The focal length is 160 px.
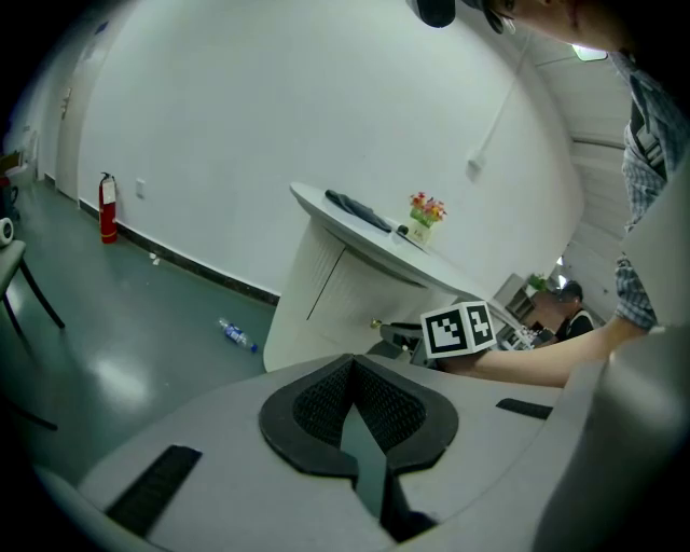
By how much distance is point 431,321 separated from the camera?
0.642 ft

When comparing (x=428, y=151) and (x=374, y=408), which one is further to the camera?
(x=428, y=151)

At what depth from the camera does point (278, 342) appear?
0.53m

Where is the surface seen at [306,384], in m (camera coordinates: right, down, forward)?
(-0.020, 0.054, 0.070)

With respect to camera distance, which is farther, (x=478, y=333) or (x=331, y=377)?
(x=478, y=333)

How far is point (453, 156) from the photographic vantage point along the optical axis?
627 millimetres

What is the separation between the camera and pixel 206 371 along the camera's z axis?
19.78 inches

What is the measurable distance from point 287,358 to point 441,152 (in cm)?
111.2

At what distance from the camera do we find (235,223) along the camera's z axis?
71.5 cm

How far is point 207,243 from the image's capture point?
745 millimetres

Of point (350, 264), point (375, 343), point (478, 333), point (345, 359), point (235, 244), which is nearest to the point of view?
point (345, 359)

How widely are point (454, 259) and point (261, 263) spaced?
1.15 metres

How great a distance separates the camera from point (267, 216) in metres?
0.72

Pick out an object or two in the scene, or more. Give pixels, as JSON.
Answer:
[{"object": "fire extinguisher", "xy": [107, 208]}, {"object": "water bottle", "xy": [235, 334]}]

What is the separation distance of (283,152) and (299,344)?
76.4 centimetres

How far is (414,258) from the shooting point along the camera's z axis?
0.28 m

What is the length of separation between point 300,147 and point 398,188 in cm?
47.9

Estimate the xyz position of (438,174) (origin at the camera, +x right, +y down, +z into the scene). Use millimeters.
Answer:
(447, -501, 673)
